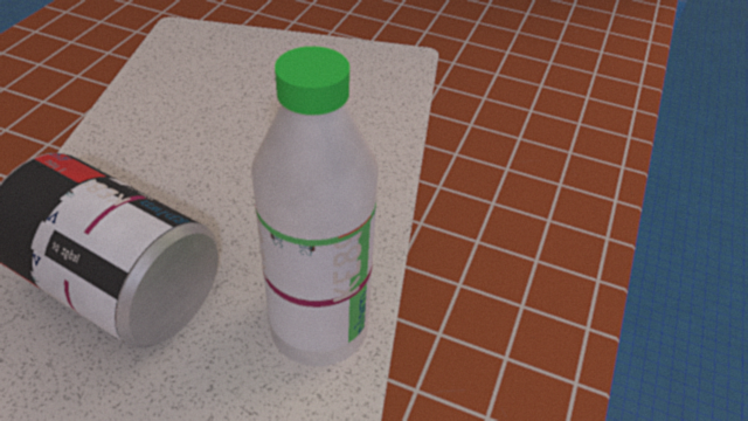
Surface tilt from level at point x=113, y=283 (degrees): 46
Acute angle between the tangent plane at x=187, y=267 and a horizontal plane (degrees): 90
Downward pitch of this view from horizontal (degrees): 45
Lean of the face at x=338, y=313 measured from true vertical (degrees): 0
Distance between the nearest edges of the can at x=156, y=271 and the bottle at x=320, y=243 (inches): 1.3
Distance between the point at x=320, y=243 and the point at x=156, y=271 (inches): 3.7
